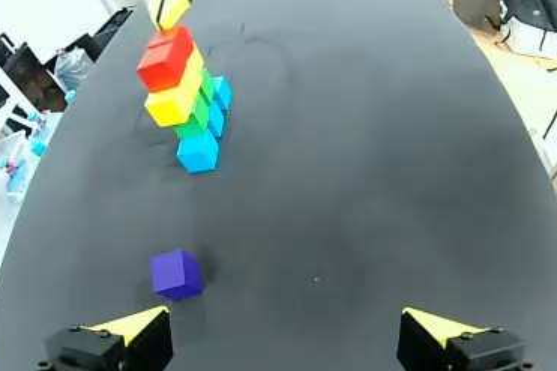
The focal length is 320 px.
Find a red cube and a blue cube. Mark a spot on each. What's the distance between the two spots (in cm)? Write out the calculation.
Red cube: pixel (164, 62), depth ≈ 22.9 cm
Blue cube: pixel (197, 153), depth ≈ 29.3 cm
Difference in the image plane ≈ 7.1 cm
Depth difference = 29.3 − 22.9 = 6.4 cm
Distance = √(difference in the image plane² + depth difference²) = √(7.1² + 6.4²) = 9.6 cm
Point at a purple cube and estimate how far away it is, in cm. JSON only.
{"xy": [176, 277], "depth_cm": 22.8}
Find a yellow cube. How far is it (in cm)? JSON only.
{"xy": [170, 107], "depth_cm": 25.2}
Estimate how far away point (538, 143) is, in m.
0.559
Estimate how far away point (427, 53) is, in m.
0.343
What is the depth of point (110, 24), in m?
2.189
